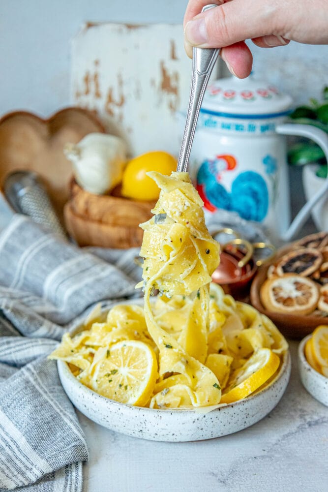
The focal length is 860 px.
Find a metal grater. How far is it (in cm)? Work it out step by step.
Pixel: (32, 199)
Edges: (9, 174), (66, 239)
Size in pixels = √((66 − 9)² + (239 − 174)²) = 86 px
Actual size ≈ 10.6 cm
Depth = focal length × actual size ÷ size in pixels = 860 × 10.6 ÷ 86 = 106.0 cm
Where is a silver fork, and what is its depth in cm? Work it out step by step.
Pixel: (195, 95)
Edges: (181, 171), (213, 3)
Size in pixels = √((213 − 181)² + (171 − 3)²) = 171 px
Actual size ≈ 13.9 cm
Depth = focal length × actual size ÷ size in pixels = 860 × 13.9 ÷ 171 = 69.9 cm
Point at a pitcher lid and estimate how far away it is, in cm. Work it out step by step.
Pixel: (245, 97)
Edges: (204, 95), (291, 100)
Size in pixels = √((291 − 204)² + (100 − 95)²) = 87 px
Actual size ≈ 9.7 cm
Depth = focal length × actual size ÷ size in pixels = 860 × 9.7 ÷ 87 = 95.9 cm
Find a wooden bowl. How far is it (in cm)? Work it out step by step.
Pixel: (105, 219)
Edges: (64, 212), (147, 220)
Size in pixels = √((147 − 64)² + (220 − 212)²) = 83 px
Actual size ≈ 9.8 cm
Depth = focal length × actual size ÷ size in pixels = 860 × 9.8 ÷ 83 = 101.5 cm
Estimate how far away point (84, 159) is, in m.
1.02
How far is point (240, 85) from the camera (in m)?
0.97
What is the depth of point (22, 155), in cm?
110.5
